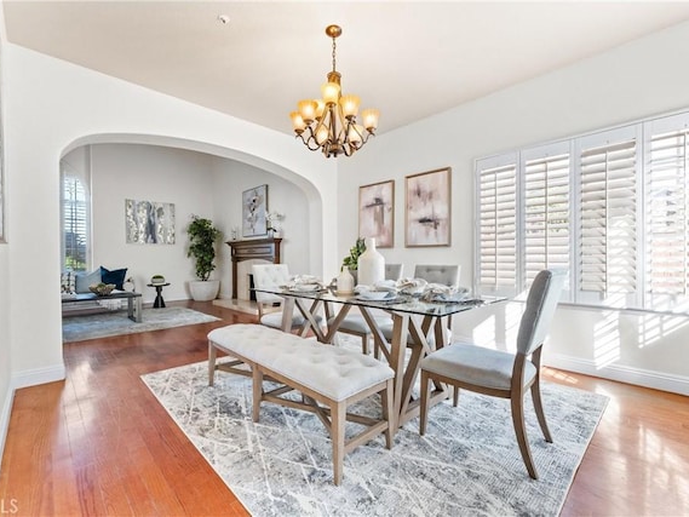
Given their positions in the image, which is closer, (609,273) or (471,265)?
(609,273)

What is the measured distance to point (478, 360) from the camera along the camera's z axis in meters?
1.72

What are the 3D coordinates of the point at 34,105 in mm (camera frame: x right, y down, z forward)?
(-2486, -1223, 2601)

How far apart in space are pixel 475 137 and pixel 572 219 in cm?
131

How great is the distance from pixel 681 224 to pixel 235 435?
3.36m

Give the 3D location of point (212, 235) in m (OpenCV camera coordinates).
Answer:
(-3.01, -0.53, 7.45)

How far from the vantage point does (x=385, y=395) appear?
1743 mm

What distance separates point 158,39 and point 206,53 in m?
0.35

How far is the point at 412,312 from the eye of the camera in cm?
171

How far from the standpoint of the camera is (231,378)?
270 cm

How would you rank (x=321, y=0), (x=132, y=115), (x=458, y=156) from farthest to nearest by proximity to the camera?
(x=458, y=156) > (x=132, y=115) > (x=321, y=0)

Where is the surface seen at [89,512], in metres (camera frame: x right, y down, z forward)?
(-1.02, 1.01, 1.29)

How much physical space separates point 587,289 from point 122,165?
25.9ft

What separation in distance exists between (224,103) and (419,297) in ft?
9.83

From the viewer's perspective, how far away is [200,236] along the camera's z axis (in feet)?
24.1

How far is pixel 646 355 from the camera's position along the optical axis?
2.60 m

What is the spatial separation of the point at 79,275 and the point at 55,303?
3.37 m

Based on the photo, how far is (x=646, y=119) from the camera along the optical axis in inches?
101

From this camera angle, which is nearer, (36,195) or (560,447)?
(560,447)

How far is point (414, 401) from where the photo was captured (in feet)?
7.08

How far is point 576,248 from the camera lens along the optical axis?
2.89m

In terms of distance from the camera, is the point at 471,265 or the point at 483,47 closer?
the point at 483,47

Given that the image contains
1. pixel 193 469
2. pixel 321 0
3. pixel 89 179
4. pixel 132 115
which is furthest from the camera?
pixel 89 179
